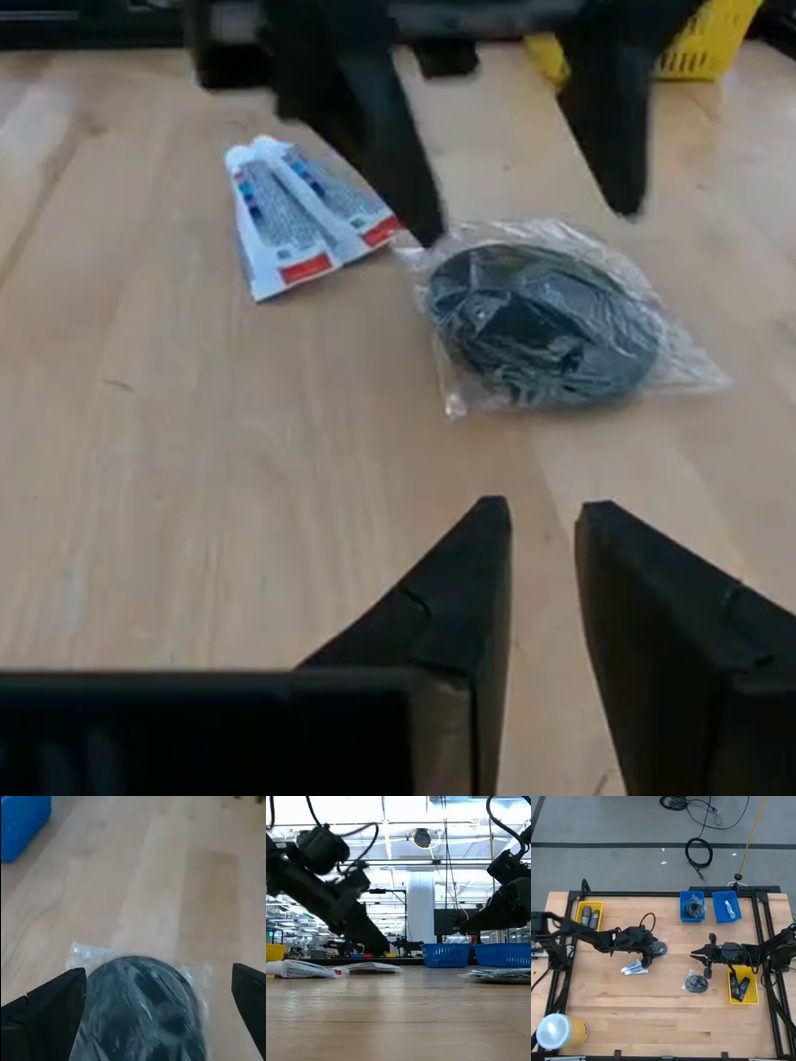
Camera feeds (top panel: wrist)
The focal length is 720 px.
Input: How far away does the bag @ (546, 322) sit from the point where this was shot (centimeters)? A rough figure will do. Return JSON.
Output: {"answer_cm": 25}
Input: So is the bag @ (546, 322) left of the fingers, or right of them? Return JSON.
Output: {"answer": "right"}
